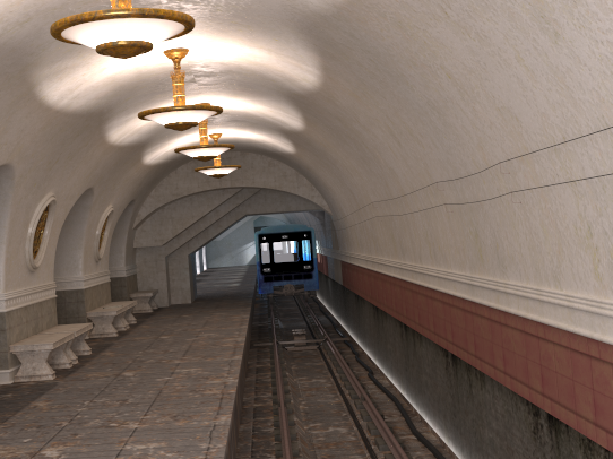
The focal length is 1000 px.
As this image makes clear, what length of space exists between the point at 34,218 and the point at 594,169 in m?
10.3

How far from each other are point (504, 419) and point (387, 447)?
3384 mm

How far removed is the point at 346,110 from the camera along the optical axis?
12458 millimetres

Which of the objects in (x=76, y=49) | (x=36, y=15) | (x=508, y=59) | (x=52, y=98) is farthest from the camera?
(x=52, y=98)

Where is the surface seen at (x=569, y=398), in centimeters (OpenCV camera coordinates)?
(179, 115, 712)

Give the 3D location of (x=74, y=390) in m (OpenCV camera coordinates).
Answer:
(-2.89, 2.01, 12.37)

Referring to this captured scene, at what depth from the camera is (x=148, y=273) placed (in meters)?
27.6

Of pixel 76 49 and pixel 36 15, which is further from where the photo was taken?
pixel 76 49

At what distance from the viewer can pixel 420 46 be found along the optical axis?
299 inches

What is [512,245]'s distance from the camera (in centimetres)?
817

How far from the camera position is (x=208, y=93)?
15.3 m

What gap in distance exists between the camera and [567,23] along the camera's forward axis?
5.07 m

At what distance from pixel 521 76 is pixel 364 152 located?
25.9 ft

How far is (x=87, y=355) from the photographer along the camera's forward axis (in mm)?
16324

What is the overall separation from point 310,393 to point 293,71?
7950 millimetres

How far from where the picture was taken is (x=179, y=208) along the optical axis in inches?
1058

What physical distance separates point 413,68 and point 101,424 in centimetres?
465

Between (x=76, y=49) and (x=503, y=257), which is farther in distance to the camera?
(x=76, y=49)

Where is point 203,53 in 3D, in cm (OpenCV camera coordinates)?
(-125, -212, 1198)

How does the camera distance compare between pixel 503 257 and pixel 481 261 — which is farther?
pixel 481 261

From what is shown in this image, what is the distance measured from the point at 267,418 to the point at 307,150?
6341 mm

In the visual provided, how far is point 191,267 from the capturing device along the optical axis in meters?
29.6

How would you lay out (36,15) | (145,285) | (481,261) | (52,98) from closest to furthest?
(36,15) < (481,261) < (52,98) < (145,285)
